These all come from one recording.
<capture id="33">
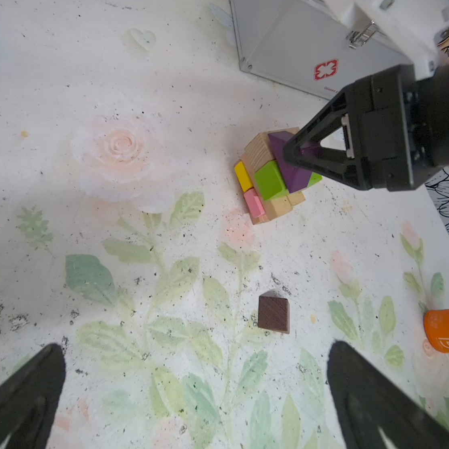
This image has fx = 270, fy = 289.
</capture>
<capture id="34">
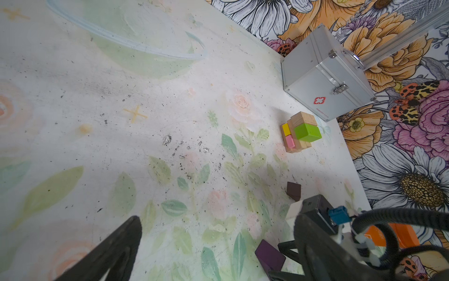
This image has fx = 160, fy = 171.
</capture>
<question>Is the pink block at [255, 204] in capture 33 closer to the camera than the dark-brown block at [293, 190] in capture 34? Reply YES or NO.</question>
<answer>YES</answer>
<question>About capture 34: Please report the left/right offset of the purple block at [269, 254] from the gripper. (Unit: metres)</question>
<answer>right 0.084</answer>
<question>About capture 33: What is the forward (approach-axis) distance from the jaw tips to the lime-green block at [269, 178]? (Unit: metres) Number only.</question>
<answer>0.189</answer>
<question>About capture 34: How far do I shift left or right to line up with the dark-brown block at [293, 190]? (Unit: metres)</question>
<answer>right 0.170</answer>
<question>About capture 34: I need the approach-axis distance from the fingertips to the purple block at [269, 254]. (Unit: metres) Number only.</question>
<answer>0.085</answer>
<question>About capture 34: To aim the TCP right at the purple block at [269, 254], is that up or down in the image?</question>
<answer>down</answer>
